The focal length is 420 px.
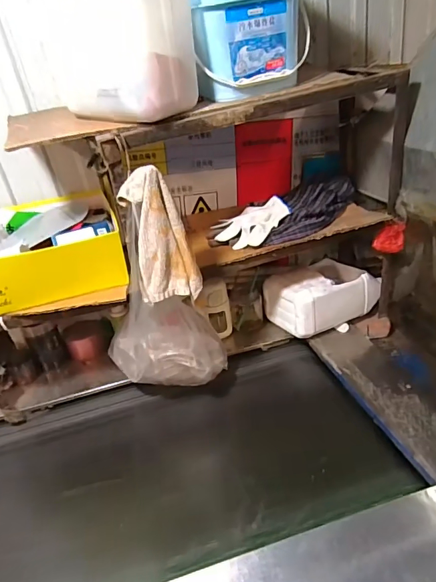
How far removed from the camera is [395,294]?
1074mm

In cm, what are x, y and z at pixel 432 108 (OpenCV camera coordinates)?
(41.0, -34.7, 80.6)

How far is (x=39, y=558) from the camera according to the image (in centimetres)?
69.8

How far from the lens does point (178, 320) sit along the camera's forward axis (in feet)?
2.819

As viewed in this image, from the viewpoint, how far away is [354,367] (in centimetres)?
94.0

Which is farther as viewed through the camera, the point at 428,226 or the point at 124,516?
the point at 428,226

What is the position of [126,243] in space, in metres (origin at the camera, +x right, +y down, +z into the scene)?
(-0.172, -0.090, 0.798)

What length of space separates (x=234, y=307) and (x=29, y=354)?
1.731ft

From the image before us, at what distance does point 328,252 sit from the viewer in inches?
49.59

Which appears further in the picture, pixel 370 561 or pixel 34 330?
pixel 34 330

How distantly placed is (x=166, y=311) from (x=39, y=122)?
1.431 feet

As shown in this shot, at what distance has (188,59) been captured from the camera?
28.06 inches

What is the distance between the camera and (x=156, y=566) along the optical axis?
2.289ft

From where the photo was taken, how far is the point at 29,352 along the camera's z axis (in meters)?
1.058

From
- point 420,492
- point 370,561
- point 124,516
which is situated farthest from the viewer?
point 124,516

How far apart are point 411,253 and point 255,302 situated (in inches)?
15.32

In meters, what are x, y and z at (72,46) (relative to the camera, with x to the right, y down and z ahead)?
(-0.292, -0.491, 0.850)

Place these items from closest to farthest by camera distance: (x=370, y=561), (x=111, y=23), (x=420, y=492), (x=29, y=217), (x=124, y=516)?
1. (x=370, y=561)
2. (x=420, y=492)
3. (x=124, y=516)
4. (x=111, y=23)
5. (x=29, y=217)

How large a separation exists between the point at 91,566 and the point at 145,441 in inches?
8.84

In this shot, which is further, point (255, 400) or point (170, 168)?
point (170, 168)

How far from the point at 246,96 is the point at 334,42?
1.268 feet

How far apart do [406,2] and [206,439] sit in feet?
3.626

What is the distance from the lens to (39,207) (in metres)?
0.977
